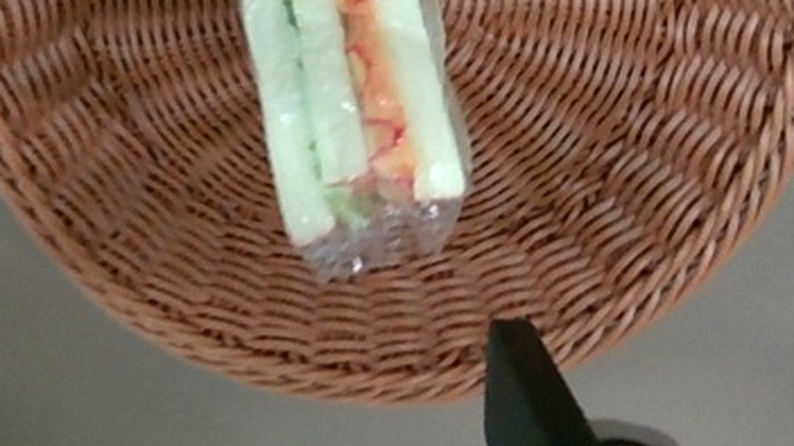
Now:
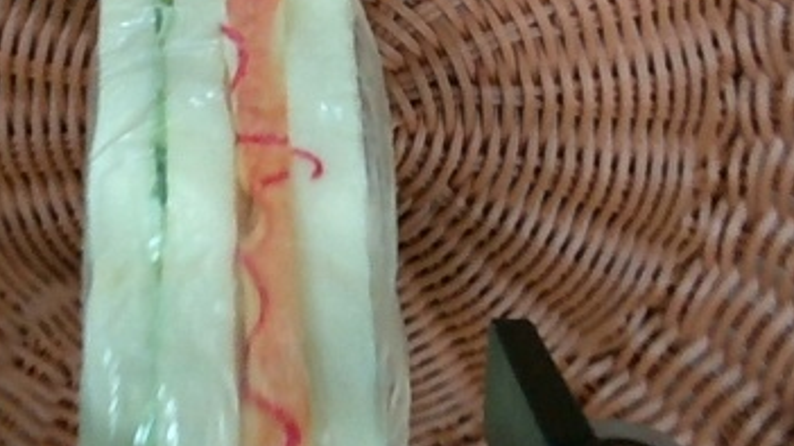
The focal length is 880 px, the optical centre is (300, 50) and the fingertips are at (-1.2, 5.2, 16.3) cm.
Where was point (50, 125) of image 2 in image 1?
[193, 29]
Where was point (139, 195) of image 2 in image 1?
[279, 24]
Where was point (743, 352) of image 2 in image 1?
[708, 109]
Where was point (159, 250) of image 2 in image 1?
[298, 52]
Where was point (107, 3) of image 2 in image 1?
out of view
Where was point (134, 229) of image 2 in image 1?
[280, 44]
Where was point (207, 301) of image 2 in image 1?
[333, 73]
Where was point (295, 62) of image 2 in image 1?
out of view
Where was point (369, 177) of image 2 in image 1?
out of view
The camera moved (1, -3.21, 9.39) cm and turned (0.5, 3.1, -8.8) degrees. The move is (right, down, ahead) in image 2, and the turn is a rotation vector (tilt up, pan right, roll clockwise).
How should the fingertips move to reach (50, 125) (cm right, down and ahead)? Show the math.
Match in image 1: (193, 29)
Lens distortion: small
Corrected for the turn = (193, 29) rotated by (-0.5, -3.1, 8.8) degrees = (148, 17)
Shift in y = 17 - 125 = -108 px
Pixels from centre = 17 - 50 = -33 px
Depth = (focal length * move down - pixels from centre * move ahead) / shift = (880 * (-3.21) - (-33) * 9.39) / (-108) = (-2824.8 - (-309.87)) / (-108) = -2514.93 / (-108) = 23.3 cm
Right of the camera = (x - centre x) * depth / focal length = (50 - 300) * 23.3 / 880 = -6.6 cm
Down from the camera = (y - centre y) * depth / focal length = (125 - 50) * 23.3 / 880 = 2.0 cm
From the fingertips = (right, down, depth) - fingertips = (-6.6, 2.0, 23.3) - (-1.2, 5.2, 16.3) = (-5.4, -3.2, 7.0) cm
Between the fingers? no
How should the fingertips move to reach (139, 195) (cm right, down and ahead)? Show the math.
Match in image 1: (279, 24)
Lens distortion: small
Corrected for the turn = (279, 24) rotated by (-0.5, -3.1, 8.8) degrees = (235, 25)
Shift in y = 25 - 195 = -170 px
Pixels from centre = 25 - 50 = -25 px
Depth = (focal length * move down - pixels from centre * move ahead) / shift = (880 * (-3.21) - (-25) * 9.39) / (-170) = (-2824.8 - (-234.75)) / (-170) = -2590.05 / (-170) = 15.2 cm
Right of the camera = (x - centre x) * depth / focal length = (139 - 300) * 15.2 / 880 = -2.8 cm
Down from the camera = (y - centre y) * depth / focal length = (195 - 50) * 15.2 / 880 = 2.5 cm
From the fingertips = (right, down, depth) - fingertips = (-2.8, 2.5, 15.2) - (-1.2, 5.2, 16.3) = (-1.6, -2.7, -1.1) cm
Between the fingers? no
